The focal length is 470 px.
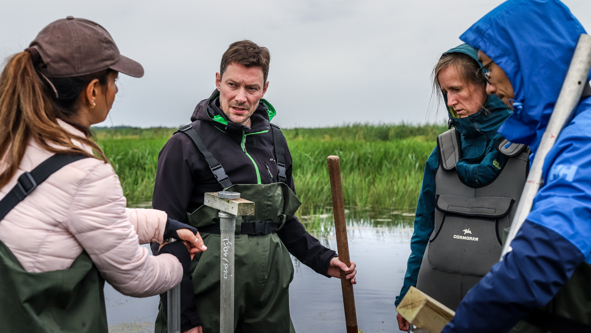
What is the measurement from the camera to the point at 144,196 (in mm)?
9180

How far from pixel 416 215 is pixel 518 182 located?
0.67 meters

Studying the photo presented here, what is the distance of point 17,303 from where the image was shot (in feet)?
4.71

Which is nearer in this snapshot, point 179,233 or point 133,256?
point 133,256

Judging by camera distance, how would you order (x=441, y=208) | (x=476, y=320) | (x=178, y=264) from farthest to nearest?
1. (x=441, y=208)
2. (x=178, y=264)
3. (x=476, y=320)

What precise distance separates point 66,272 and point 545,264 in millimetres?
1367

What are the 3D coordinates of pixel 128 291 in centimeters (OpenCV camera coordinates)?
(-60, 45, 171)

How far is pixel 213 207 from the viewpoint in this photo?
2098 mm

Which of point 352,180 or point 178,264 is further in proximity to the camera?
point 352,180

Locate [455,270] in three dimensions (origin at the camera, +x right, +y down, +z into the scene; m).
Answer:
(0.78, 0.50, 2.30)

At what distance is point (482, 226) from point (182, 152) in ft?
4.92

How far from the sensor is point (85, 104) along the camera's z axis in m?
1.67

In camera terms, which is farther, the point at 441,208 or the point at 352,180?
the point at 352,180

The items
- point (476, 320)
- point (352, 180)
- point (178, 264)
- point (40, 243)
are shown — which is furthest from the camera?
point (352, 180)

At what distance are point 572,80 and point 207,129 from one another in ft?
5.65

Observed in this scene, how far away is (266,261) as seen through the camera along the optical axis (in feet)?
7.96

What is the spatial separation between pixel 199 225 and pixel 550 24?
1732mm

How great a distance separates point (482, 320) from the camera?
1229 millimetres

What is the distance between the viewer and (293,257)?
21.5ft

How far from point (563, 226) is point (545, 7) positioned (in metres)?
0.72

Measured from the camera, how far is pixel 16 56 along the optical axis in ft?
5.15

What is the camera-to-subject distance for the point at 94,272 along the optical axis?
1589mm

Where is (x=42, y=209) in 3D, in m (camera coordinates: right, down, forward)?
(-0.77, 0.13, 1.45)
